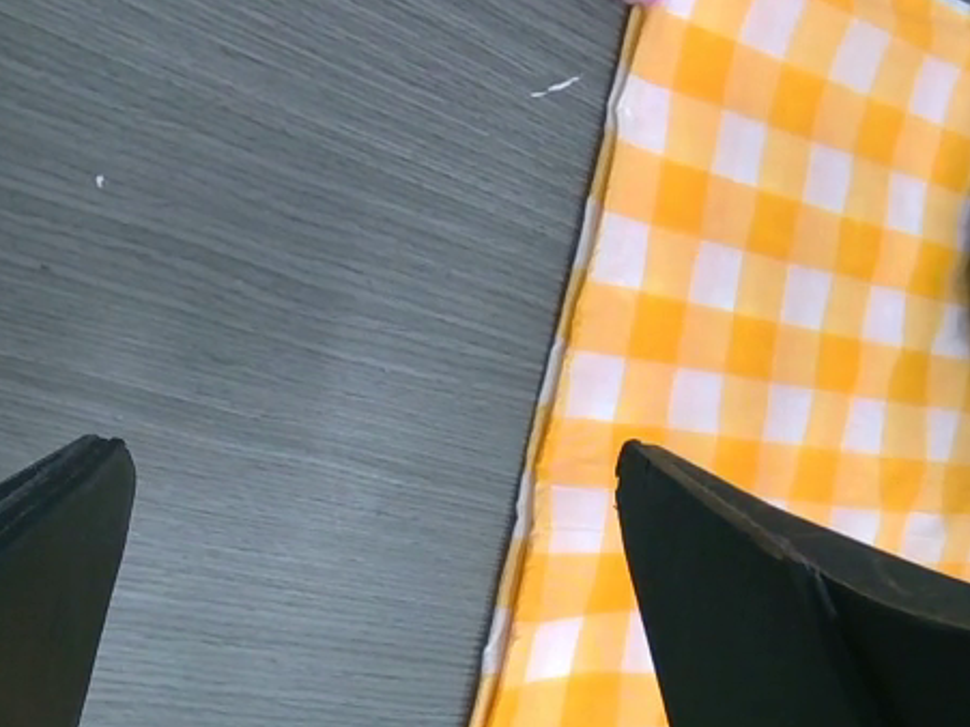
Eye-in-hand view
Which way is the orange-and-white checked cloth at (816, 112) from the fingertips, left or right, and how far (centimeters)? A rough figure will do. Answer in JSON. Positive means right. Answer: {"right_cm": 18}
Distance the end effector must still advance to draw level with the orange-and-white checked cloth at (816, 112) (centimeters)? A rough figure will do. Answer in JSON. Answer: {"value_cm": 21}
